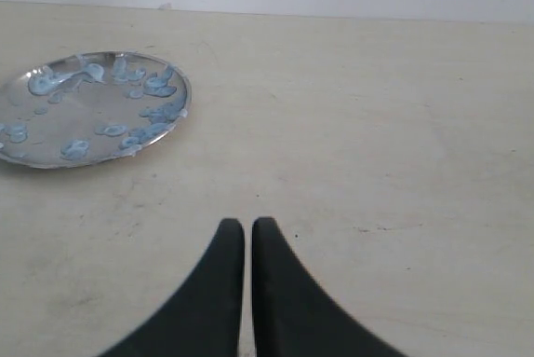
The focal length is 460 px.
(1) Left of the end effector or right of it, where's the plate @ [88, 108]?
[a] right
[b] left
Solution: [b]
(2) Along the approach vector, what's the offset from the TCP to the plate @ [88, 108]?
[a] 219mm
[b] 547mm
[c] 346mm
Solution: [c]
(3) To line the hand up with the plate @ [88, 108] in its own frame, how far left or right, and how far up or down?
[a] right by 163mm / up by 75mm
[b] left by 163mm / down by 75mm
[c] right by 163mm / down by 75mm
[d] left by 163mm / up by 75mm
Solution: [b]
